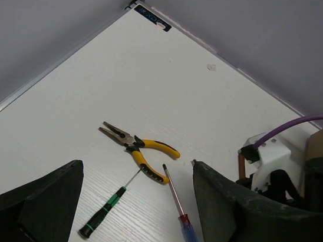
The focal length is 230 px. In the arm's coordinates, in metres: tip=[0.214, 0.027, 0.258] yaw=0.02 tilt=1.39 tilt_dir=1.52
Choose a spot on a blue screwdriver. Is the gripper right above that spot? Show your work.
Blue screwdriver: at (185, 222)
Going straight down, the gripper lands at: (87, 222)
Error right in the image ~ 0.163 m
Error up in the image ~ 0.008 m
Image right, in the arm's axes = (cos(yaw), sin(yaw)) = (cos(0.02), sin(0.02)) = (1.000, 0.020)
Image up, in the arm's axes = (-sin(yaw), cos(yaw)) = (-0.020, 1.000)
Move = error right * image right + error up * image up = 0.163 * (1.000, 0.020) + 0.008 * (-0.020, 1.000) = (0.163, 0.011) m
Target = tip + move = (0.214, 0.027) + (0.163, 0.011) = (0.377, 0.038) m
Distance to move = sqrt(0.163**2 + 0.011**2) = 0.163 m
Lined up (within 0.02 m)? 0.163 >= 0.02, so no
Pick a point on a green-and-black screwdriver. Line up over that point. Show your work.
Green-and-black screwdriver: at (103, 211)
Going straight down, the gripper lands at: (87, 222)
Error right in the image ~ 0.022 m
Error up in the image ~ 0.018 m
Image right, in the arm's axes = (cos(yaw), sin(yaw)) = (cos(0.02), sin(0.02)) = (1.000, 0.020)
Image up, in the arm's axes = (-sin(yaw), cos(yaw)) = (-0.020, 1.000)
Move = error right * image right + error up * image up = 0.022 * (1.000, 0.020) + 0.018 * (-0.020, 1.000) = (0.022, 0.018) m
Target = tip + move = (0.214, 0.027) + (0.022, 0.018) = (0.236, 0.045) m
Distance to move = sqrt(0.022**2 + 0.018**2) = 0.028 m
Already lined up (within 0.02 m)? 0.028 >= 0.02, so no
